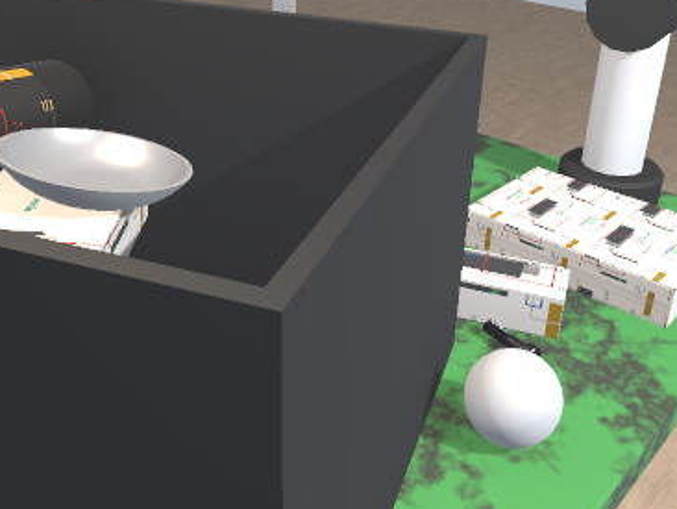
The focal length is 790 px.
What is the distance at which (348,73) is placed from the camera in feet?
1.567

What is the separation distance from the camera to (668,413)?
505 millimetres

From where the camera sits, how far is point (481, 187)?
2.561 ft

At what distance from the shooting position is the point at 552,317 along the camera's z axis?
22.01 inches

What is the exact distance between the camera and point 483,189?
0.777 metres

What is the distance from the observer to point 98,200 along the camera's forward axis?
41.6 centimetres

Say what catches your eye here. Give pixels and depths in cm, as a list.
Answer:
- ball (513, 398): 44.2 cm
- book (600, 241): 62.3 cm
- bowl (91, 167): 49.0 cm

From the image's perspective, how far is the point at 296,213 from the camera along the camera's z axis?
1.773 ft
